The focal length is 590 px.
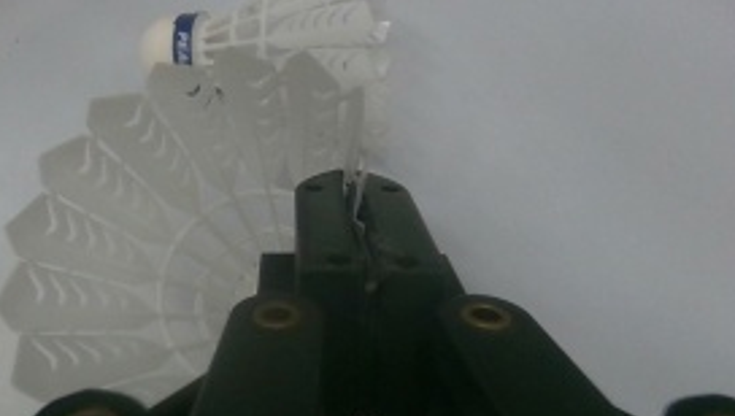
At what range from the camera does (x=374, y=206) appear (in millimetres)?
106

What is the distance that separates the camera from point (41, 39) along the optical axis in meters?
0.190

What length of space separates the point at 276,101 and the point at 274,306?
0.097m

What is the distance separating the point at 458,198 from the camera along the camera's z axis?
0.197 metres

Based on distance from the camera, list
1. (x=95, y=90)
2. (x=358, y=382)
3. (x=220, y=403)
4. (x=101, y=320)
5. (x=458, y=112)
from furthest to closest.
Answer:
(x=458, y=112) → (x=95, y=90) → (x=101, y=320) → (x=358, y=382) → (x=220, y=403)

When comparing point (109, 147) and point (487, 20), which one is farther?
point (487, 20)

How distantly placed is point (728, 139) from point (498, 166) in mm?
86

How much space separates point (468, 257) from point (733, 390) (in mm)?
85

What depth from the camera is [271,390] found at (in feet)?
0.204

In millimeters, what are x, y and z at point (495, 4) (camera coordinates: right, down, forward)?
(48, -78, 231)

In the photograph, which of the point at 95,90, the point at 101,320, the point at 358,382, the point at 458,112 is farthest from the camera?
the point at 458,112

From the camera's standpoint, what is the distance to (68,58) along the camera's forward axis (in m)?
0.189

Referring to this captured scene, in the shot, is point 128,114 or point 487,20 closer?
point 128,114

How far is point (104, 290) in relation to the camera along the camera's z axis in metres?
0.154

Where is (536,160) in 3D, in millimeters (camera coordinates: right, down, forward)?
(56, -16, 208)

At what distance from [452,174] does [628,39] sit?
94 millimetres

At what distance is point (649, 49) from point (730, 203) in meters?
0.064

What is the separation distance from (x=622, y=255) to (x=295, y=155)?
0.111 m

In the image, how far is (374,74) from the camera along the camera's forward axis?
0.144m

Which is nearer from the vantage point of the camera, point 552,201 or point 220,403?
point 220,403

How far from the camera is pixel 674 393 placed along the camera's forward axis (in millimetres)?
186

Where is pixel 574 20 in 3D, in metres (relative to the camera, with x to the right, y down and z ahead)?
(0.078, -0.072, 0.234)

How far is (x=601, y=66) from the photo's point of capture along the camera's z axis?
0.228 metres
